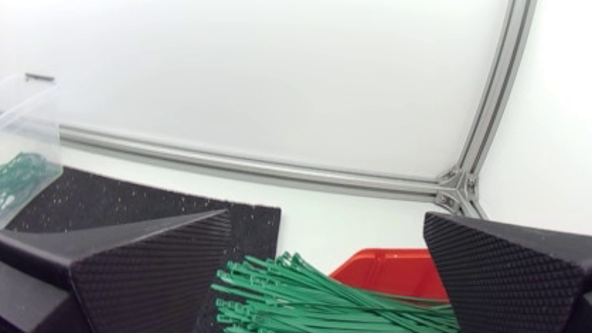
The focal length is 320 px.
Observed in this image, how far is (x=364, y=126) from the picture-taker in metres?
0.60

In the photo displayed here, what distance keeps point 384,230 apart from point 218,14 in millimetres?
478

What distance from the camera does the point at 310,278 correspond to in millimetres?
339

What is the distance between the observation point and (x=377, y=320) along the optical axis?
0.32m

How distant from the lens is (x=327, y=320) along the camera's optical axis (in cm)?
30.1

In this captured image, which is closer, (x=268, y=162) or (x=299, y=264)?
(x=299, y=264)

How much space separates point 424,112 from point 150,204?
52.5cm

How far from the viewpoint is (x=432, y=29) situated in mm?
492

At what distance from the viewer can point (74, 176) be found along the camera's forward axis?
1.712 feet

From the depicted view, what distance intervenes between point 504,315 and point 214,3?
0.57m

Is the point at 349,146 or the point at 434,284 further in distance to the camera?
the point at 349,146

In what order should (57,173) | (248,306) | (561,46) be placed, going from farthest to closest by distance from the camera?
1. (57,173)
2. (561,46)
3. (248,306)

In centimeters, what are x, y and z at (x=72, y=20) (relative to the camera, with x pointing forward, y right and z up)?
(51.1, -48.6, 28.8)

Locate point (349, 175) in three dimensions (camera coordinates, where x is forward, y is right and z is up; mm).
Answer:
(626, 104, -17)

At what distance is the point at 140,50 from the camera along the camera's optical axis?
0.54 meters

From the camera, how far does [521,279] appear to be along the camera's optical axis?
0.05 meters

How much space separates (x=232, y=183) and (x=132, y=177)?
20.4 cm

